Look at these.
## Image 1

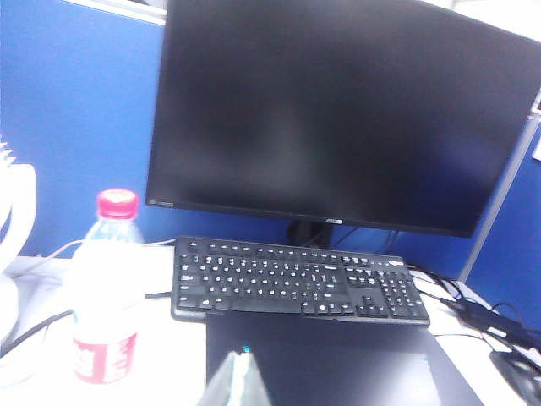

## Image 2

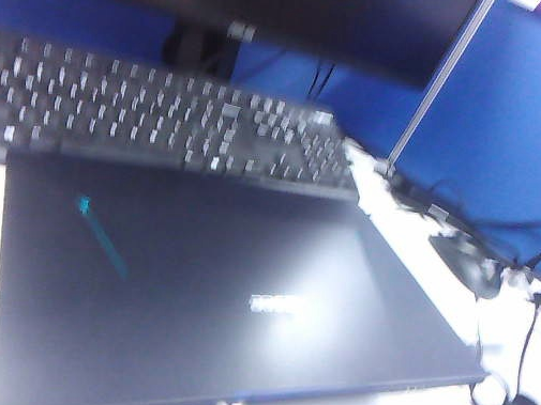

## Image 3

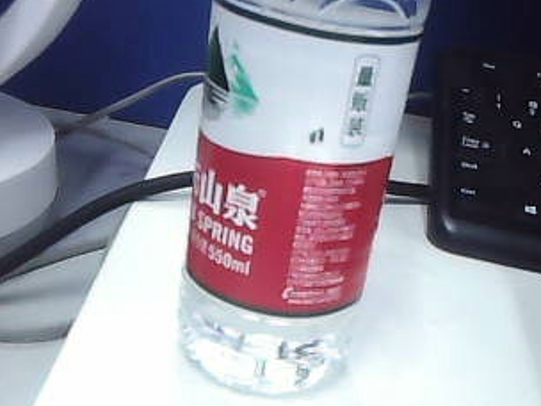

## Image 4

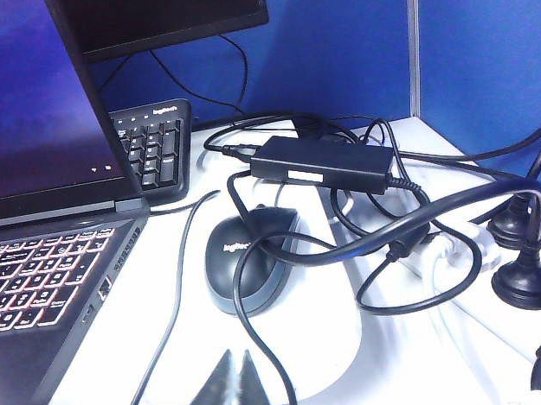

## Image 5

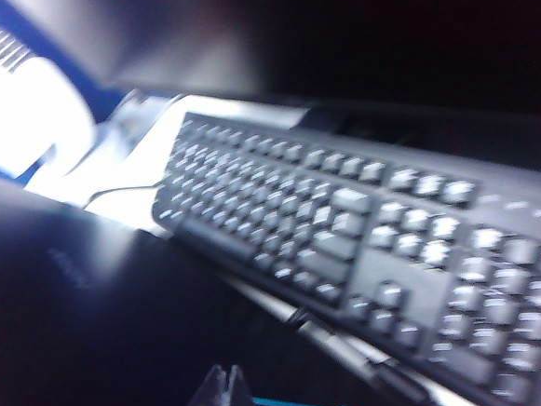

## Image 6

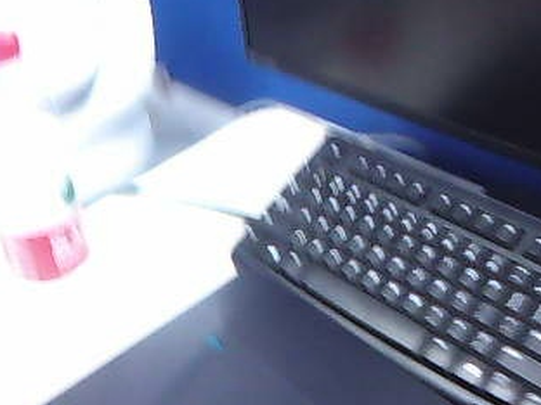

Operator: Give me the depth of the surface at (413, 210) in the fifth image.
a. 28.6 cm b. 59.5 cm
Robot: a.
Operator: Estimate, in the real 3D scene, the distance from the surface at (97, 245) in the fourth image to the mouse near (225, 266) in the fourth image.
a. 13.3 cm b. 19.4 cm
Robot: a.
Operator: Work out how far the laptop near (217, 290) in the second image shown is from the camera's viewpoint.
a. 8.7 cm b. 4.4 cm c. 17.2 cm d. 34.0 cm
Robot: d.
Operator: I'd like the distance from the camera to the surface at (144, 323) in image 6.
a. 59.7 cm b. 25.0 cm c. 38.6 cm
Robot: a.
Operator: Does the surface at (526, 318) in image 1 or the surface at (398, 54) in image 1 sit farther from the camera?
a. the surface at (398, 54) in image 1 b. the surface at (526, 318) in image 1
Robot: b.
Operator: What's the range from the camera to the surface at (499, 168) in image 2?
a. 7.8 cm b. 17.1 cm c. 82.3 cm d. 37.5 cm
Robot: c.
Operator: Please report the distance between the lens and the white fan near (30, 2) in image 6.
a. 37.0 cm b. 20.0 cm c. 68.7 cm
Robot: c.
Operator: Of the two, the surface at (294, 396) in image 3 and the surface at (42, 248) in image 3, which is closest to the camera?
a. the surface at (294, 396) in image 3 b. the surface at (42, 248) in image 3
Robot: a.
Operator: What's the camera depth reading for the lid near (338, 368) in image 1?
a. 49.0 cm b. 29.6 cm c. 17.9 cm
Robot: a.
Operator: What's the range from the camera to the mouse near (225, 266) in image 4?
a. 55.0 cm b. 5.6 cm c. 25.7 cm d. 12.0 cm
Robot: c.
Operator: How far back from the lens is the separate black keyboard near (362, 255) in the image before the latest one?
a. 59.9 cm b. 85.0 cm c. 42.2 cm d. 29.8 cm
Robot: d.
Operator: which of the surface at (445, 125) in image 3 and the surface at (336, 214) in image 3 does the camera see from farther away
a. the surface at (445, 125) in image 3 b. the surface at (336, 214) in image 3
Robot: a.
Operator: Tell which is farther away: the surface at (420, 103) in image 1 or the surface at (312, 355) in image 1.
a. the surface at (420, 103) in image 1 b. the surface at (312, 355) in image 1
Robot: a.
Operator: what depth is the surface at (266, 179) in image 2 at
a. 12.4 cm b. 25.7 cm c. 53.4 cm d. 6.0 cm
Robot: c.
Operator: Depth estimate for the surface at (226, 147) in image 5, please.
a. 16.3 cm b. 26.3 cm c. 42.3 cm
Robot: c.
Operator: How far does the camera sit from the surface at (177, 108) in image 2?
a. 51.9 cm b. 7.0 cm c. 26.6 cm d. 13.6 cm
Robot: a.
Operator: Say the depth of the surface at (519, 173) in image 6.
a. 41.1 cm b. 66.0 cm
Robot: b.
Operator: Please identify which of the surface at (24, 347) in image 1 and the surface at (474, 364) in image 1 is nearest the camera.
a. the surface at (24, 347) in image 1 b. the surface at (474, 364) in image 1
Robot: a.
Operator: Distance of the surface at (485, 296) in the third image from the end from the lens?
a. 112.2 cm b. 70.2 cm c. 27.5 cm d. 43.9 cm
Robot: c.
